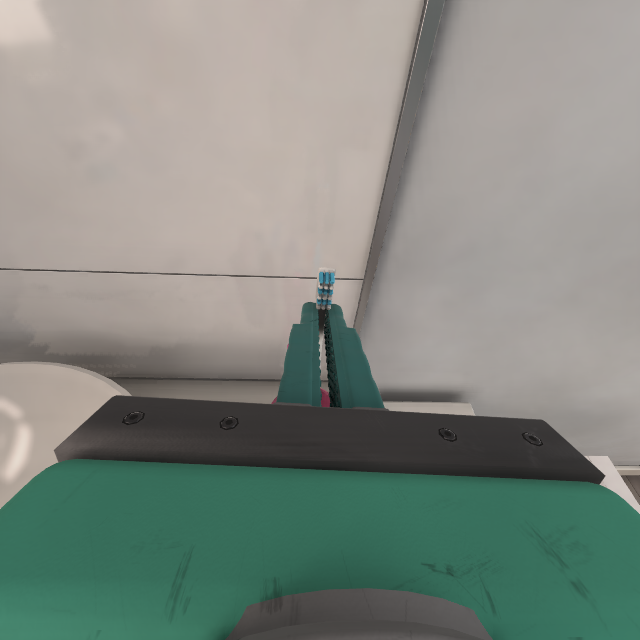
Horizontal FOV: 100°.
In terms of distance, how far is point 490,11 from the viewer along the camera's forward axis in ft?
0.451

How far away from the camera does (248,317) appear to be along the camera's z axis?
12.06 inches

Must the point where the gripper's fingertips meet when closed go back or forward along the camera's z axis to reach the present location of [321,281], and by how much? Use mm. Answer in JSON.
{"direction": "back", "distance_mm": 40}

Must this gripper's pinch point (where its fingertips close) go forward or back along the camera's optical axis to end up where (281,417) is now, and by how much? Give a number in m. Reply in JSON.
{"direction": "back", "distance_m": 0.136}

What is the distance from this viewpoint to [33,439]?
0.302 metres

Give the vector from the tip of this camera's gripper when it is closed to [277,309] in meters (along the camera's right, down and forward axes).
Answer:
(-0.048, -0.010, 0.088)

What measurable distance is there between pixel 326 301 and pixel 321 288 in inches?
0.53

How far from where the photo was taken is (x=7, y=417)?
29.6 centimetres

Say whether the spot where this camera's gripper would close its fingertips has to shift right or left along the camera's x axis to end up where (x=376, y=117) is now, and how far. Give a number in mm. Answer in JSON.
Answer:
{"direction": "right", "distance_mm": 34}

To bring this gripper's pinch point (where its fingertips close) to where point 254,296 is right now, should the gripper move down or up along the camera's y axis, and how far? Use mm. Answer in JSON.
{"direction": "up", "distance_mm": 23}

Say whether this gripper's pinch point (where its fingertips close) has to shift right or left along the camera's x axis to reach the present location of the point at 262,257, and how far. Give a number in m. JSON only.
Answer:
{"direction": "left", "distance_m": 0.053}

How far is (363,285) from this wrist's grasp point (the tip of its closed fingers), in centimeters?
7.9

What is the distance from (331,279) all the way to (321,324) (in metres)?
0.047

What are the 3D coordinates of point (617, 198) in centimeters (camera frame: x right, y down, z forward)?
(23.9, -9.8, 21.3)

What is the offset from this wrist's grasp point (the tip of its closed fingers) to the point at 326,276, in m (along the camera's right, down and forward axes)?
(0.003, -0.026, -0.037)

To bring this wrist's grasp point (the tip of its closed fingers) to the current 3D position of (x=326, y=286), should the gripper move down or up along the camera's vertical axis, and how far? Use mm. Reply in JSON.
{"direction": "up", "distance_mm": 20}

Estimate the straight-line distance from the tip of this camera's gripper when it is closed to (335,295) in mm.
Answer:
77

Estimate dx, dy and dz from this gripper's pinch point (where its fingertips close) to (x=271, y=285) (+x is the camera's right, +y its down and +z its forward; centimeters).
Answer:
(-5.0, -3.3, 6.0)

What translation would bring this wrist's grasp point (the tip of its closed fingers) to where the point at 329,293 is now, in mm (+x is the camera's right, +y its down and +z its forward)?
(6, -15, -33)
